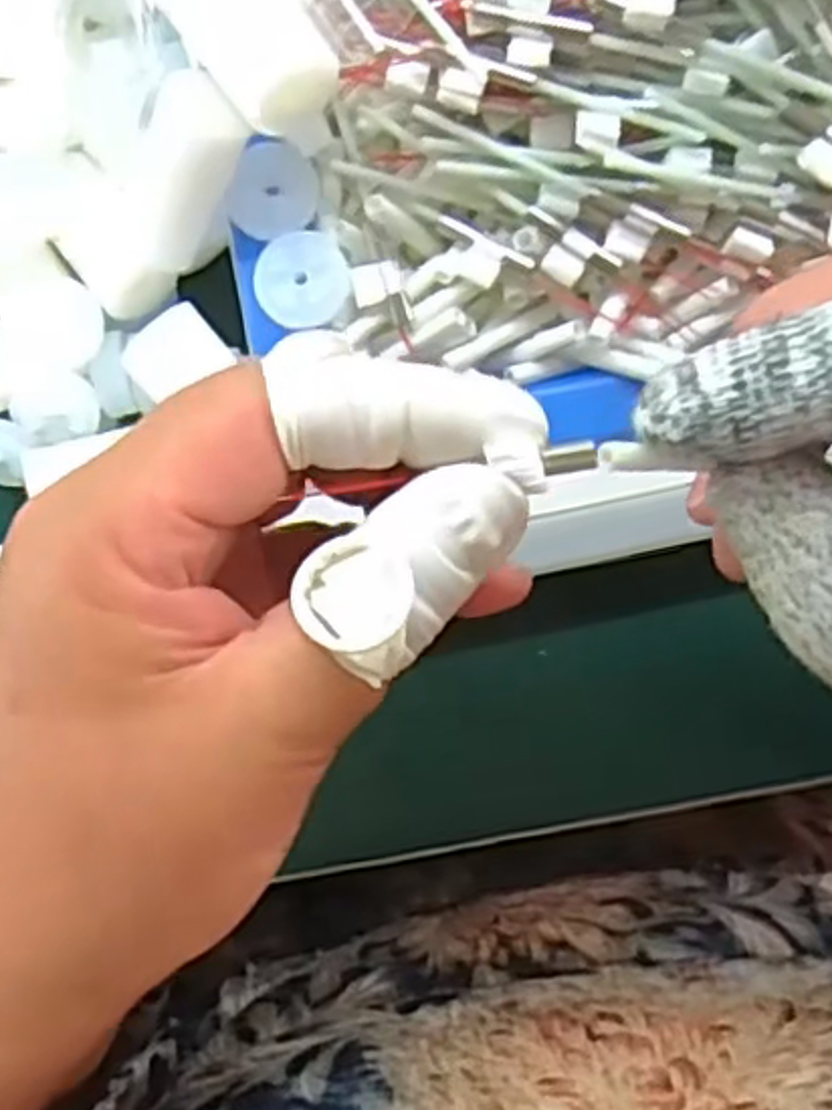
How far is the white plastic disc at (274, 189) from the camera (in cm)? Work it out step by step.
Edges: (262, 137), (262, 243)
True size ≈ 2.4 cm
Size in the image = 243 − 137 = 106 px
Focal length ≈ 1190 px
Distance = focal length × true size / size in the image = 1190 × 2.4 / 106 = 26.9 cm
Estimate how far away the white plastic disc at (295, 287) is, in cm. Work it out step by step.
Edges: (301, 230), (301, 331)
True size ≈ 2.2 cm
Size in the image = 331 − 230 = 101 px
Distance = focal length × true size / size in the image = 1190 × 2.2 / 101 = 25.9 cm
